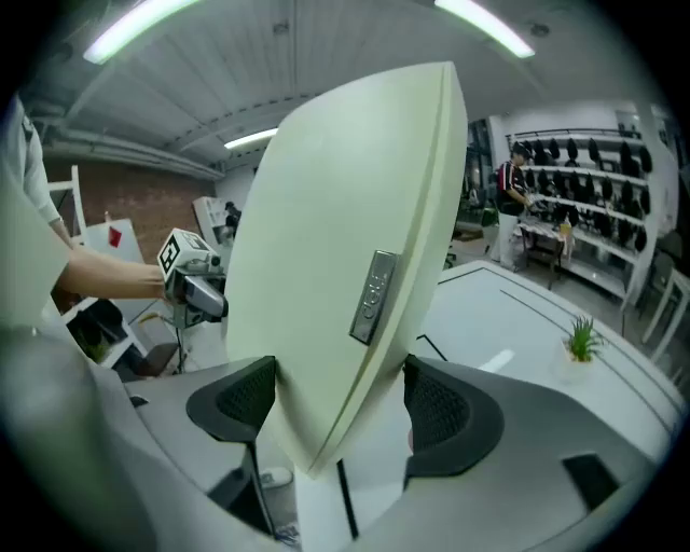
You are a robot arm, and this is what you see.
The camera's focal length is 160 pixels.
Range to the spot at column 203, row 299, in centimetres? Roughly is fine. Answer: Around 17 cm.
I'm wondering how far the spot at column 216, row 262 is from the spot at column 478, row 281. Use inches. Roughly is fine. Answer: Around 24 in.
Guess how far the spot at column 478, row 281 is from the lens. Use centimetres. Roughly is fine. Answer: Around 36 cm.
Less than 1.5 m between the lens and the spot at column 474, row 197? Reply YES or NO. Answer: NO.
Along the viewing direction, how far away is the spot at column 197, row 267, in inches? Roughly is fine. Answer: Around 9 in.
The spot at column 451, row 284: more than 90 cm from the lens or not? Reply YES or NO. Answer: NO.
